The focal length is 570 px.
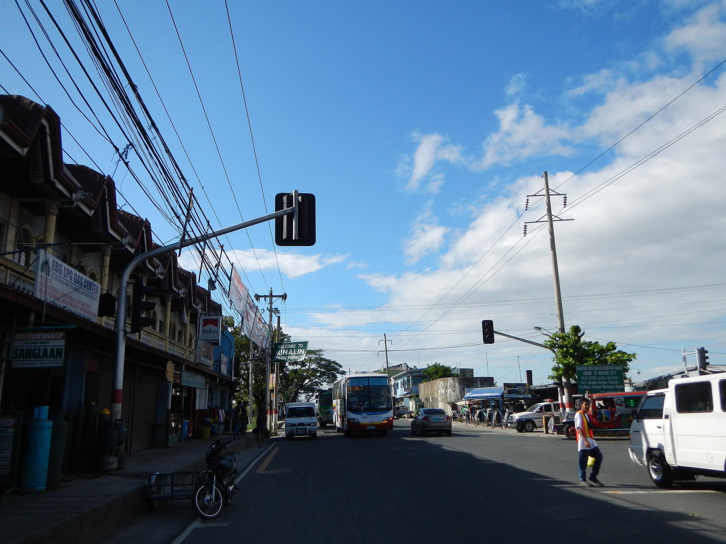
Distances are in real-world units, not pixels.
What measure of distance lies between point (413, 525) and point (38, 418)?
667 cm

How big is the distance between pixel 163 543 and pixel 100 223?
10002 mm

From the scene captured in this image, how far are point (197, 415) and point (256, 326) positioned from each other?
558 centimetres

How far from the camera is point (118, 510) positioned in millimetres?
8734

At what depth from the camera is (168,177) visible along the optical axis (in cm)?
1229

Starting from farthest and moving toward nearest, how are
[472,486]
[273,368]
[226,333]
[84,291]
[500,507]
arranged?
[273,368], [226,333], [84,291], [472,486], [500,507]

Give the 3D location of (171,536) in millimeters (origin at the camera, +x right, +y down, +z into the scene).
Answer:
(-2651, 3673, 7852)

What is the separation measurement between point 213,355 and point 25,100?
23569mm

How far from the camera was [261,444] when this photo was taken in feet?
90.2

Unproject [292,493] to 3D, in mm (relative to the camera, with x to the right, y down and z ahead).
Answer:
(-1400, 4403, 11211)

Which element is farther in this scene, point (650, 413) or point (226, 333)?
point (226, 333)

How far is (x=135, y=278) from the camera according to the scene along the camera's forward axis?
66.5 feet

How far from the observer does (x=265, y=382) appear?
48.1 metres

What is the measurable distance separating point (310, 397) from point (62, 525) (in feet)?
231

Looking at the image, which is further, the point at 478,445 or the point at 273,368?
the point at 273,368

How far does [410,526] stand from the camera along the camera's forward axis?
25.7 feet

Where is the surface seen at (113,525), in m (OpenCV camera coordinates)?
(-3.71, 3.77, 8.42)

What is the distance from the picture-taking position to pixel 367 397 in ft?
104

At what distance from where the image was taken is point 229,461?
9234 millimetres

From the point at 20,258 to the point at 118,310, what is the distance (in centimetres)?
302

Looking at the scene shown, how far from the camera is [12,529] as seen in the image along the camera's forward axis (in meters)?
6.48

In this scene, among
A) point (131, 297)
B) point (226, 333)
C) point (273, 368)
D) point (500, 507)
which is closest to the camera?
point (500, 507)

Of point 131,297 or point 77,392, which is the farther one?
point 131,297
